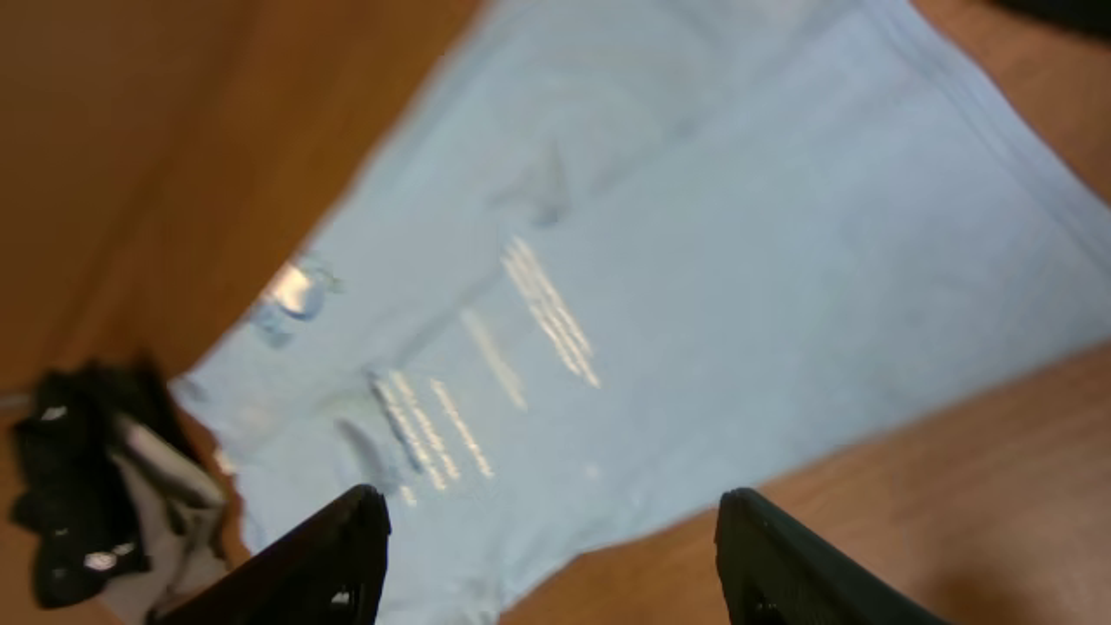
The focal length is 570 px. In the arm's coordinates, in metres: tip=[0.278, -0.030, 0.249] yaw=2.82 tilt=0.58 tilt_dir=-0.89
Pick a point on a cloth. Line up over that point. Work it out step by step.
Cloth: pixel (712, 233)
Spot straight below the gripper: (773, 321)
Gap right in the image ~ -0.036 m
Gap up in the image ~ 0.049 m
Image right, in the arm's axes = (cos(yaw), sin(yaw)) = (cos(2.82), sin(2.82)) = (-0.949, 0.316)
Image up, in the arm's axes = (-sin(yaw), cos(yaw)) = (-0.316, -0.949)
Move = gap right * image right + gap up * image up = -0.036 * (-0.949, 0.316) + 0.049 * (-0.316, -0.949) = (0.019, -0.058) m
New position = tip + move = (0.278, -0.030) + (0.019, -0.058) = (0.297, -0.088) m
Distance to move = sqrt(0.019**2 + (-0.058)**2) = 0.061 m
Lined up before the move (within 0.02 m)? 0.061 >= 0.02, so no
